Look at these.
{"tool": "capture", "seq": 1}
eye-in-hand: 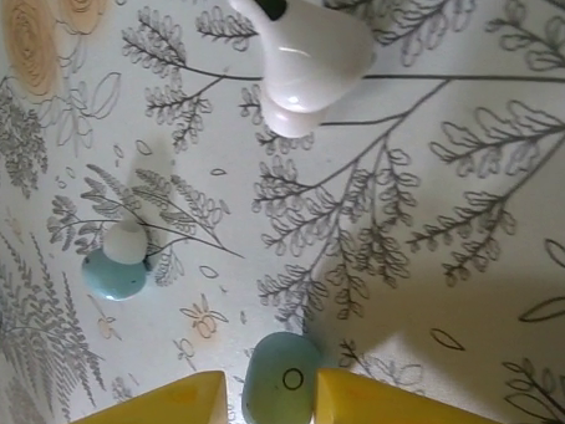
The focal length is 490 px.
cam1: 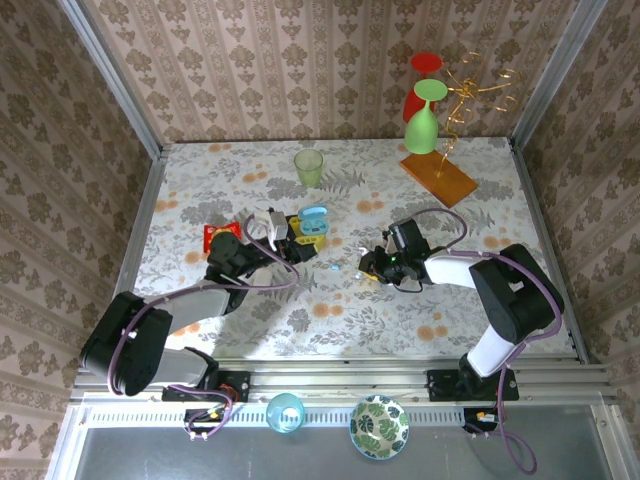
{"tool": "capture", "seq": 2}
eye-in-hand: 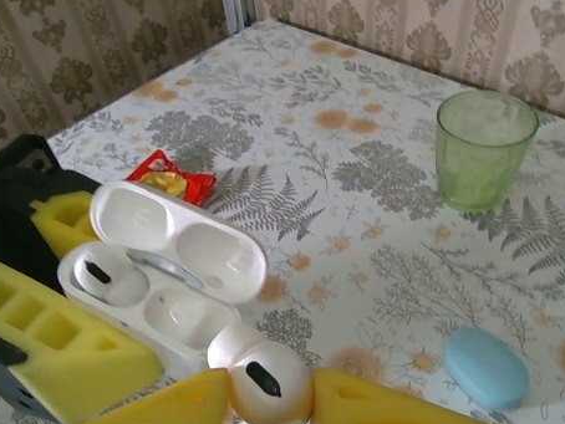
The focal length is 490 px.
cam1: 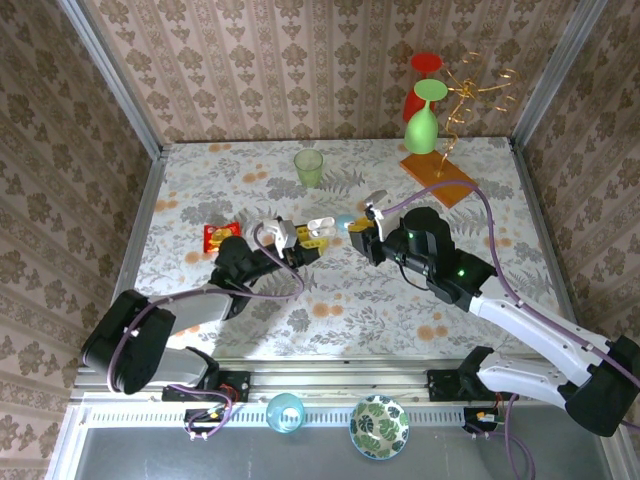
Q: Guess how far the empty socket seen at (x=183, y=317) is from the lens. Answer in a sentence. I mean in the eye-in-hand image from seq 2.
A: I'd say 14.2 centimetres.
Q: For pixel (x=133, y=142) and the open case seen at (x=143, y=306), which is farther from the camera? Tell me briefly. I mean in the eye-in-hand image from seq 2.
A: Pixel (x=133, y=142).
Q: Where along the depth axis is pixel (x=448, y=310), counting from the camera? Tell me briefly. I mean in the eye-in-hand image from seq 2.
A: Somewhere near 40.4 centimetres.
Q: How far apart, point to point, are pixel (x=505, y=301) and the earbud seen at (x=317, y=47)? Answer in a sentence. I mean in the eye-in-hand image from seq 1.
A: My estimate is 4.7 centimetres.
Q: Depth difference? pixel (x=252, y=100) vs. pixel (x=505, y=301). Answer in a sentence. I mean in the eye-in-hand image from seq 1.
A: The gap is 2.3 centimetres.
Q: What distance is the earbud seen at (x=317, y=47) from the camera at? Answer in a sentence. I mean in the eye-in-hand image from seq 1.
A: Its depth is about 6.9 centimetres.
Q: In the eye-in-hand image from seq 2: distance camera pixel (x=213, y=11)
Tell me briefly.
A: 83.4 centimetres or so.
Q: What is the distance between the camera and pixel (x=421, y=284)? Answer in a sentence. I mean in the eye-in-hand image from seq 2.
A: Its depth is about 42.4 centimetres.
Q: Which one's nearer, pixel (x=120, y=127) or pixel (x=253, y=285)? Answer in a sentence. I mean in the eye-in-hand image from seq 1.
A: That would be pixel (x=253, y=285).
